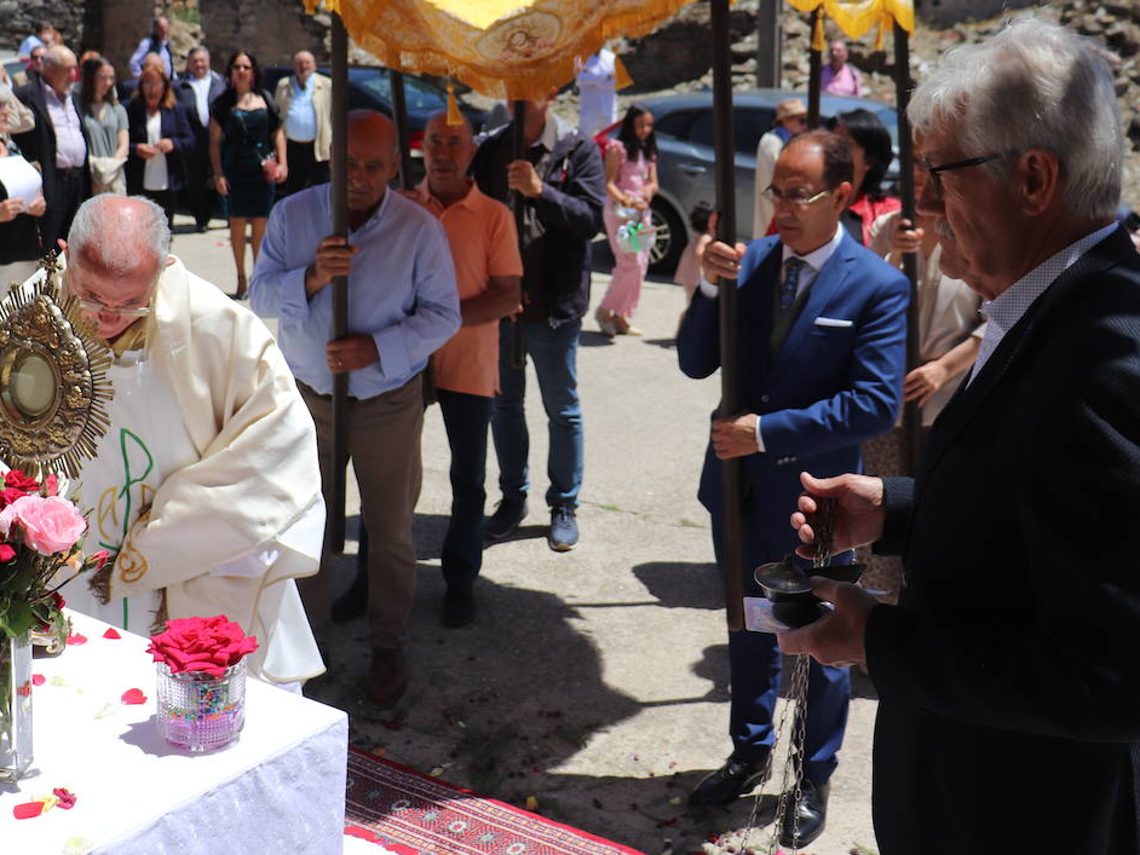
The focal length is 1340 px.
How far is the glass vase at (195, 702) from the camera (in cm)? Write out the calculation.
Edges: (156, 705), (245, 705)
Real span ≈ 16.8 cm
Span in the image = 245 - 156 = 89 px
Distance = focal length × real span / span in the image = 1340 × 16.8 / 89 = 252.9 cm
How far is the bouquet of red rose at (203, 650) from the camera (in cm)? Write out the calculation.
Edges: (148, 650), (257, 644)
Real span ≈ 20.7 cm
Span in the image = √((257 - 148)² + (650 - 644)²) = 109 px
Distance = focal length × real span / span in the image = 1340 × 20.7 / 109 = 254.5 cm
